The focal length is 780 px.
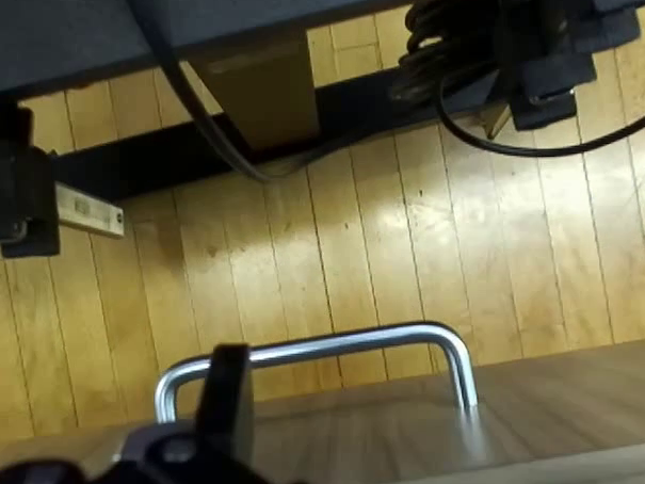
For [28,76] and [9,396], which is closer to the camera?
[28,76]

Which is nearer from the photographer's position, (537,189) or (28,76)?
(28,76)

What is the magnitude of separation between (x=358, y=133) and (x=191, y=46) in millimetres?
718

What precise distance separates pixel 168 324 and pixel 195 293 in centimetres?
5.2

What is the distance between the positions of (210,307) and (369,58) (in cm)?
36.6

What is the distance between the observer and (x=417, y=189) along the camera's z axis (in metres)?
0.996

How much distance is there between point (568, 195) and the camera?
3.272 feet

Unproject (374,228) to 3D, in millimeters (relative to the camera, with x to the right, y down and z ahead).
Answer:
(66, -16, 994)

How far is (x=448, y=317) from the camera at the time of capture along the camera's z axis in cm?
99.0

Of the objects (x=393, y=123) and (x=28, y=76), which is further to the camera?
(x=393, y=123)

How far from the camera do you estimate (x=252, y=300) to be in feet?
3.251

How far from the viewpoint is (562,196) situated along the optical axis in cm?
99.7

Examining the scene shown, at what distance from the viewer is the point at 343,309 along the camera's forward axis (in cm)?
99.0

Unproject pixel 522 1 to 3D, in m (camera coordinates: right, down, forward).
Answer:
(0.062, -0.074, 0.249)

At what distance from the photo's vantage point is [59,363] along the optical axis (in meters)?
0.987

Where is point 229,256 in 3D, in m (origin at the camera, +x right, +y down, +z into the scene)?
(-0.118, 0.019, 0.993)

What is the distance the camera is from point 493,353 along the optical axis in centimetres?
98.8

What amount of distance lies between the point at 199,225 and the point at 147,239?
0.226 ft

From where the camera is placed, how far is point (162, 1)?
221mm

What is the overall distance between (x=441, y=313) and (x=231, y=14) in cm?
80.4

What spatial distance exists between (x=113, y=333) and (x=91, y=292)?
59 mm
